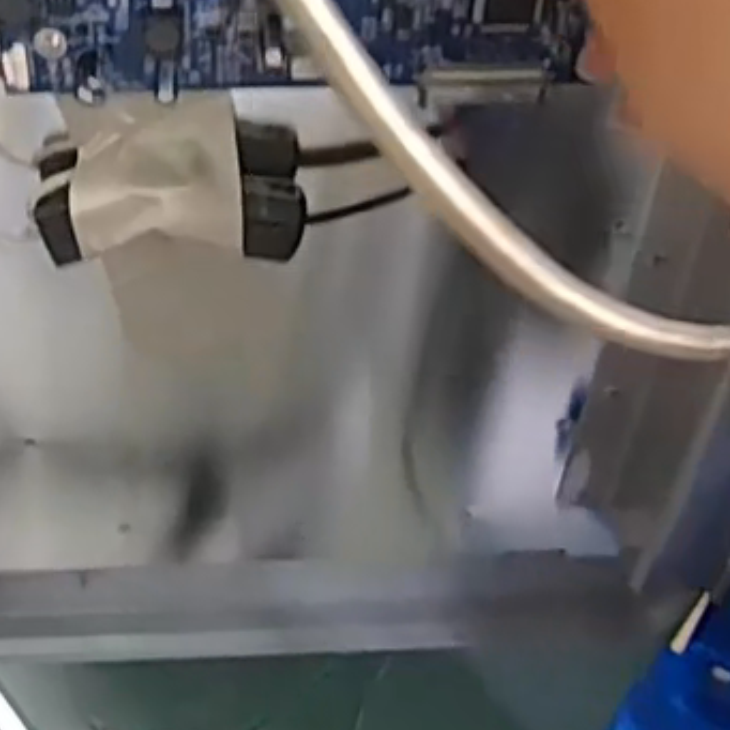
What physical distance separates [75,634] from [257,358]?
25.6 cm

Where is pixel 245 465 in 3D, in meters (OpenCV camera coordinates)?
(-0.082, 0.068, 0.817)

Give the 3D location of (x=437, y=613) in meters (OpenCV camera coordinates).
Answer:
(0.032, 0.111, 0.552)

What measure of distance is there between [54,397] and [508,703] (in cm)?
45.9

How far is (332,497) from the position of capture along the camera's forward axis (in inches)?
38.15

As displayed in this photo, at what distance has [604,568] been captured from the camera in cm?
53.1

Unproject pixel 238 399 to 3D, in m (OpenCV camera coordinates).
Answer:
(-0.081, 0.022, 0.766)

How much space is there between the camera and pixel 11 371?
757mm

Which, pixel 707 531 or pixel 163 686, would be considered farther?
pixel 163 686

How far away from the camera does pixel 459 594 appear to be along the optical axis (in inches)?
21.69

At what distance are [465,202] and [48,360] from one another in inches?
23.95

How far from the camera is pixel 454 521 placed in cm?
103.5

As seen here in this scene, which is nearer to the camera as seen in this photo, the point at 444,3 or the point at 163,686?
the point at 444,3

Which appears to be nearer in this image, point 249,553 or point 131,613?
point 131,613

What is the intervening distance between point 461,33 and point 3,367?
20.07 inches

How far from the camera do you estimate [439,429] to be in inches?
41.27

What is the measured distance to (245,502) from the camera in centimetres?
84.6

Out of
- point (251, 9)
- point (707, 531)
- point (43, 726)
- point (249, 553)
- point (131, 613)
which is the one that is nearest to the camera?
point (251, 9)

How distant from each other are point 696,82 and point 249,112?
0.543 feet

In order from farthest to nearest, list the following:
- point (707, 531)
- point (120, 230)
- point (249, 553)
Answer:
point (249, 553)
point (707, 531)
point (120, 230)

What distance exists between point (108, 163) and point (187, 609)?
0.875 feet

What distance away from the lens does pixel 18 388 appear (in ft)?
2.500

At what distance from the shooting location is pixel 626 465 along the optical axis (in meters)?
0.478
